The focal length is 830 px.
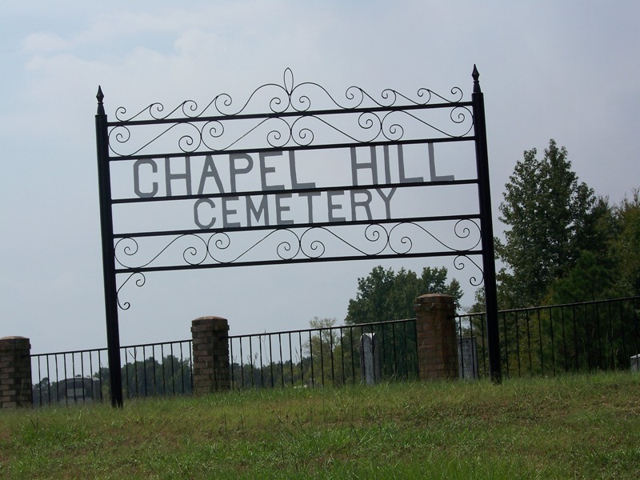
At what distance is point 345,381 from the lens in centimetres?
1121

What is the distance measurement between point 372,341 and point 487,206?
120 inches

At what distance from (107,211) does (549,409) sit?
585 cm

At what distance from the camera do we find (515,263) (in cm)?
4397

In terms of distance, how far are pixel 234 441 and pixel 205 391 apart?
5.02 metres

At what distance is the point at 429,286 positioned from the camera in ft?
189

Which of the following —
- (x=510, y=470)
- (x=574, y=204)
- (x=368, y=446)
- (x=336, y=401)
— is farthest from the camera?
(x=574, y=204)

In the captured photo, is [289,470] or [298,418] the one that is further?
[298,418]

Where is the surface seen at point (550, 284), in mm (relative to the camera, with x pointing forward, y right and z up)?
(42000, 11710, -2253)

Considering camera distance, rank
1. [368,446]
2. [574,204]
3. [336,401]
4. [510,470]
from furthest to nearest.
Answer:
[574,204] → [336,401] → [368,446] → [510,470]

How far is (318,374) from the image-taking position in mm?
38812

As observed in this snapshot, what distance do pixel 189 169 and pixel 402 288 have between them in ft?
168

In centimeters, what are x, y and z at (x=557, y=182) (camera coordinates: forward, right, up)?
(4388, 1257, 303)

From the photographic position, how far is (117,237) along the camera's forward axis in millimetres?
10539

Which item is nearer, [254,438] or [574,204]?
[254,438]

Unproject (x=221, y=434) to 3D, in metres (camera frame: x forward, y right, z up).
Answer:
(8.02, -0.96, -1.89)

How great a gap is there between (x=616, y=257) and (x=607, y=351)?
70.9 ft

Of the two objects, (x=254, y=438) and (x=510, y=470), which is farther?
(x=254, y=438)

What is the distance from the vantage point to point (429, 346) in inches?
461

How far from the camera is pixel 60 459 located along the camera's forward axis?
7.57m

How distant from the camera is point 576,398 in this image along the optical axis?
336 inches

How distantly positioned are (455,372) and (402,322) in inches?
53.4

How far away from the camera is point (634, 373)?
9875 mm
